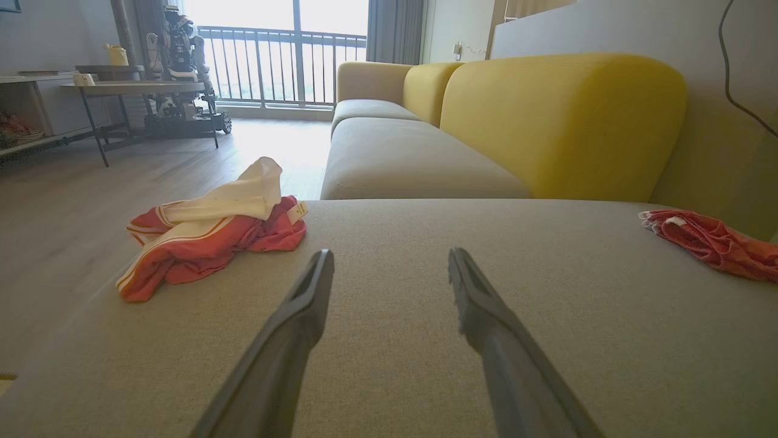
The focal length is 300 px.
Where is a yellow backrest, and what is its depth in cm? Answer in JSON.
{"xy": [571, 117], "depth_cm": 74.3}
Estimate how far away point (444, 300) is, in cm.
31.0
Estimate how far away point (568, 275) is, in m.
0.355
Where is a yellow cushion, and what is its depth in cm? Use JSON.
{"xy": [428, 76], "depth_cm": 199.5}
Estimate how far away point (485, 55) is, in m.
1.857
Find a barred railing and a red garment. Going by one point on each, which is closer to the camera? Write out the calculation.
Barred railing: at (274, 66), depth ≈ 363.6 cm
Red garment: at (714, 241), depth ≈ 38.8 cm
Depths: 38.8 < 363.6
Closer to the camera: red garment
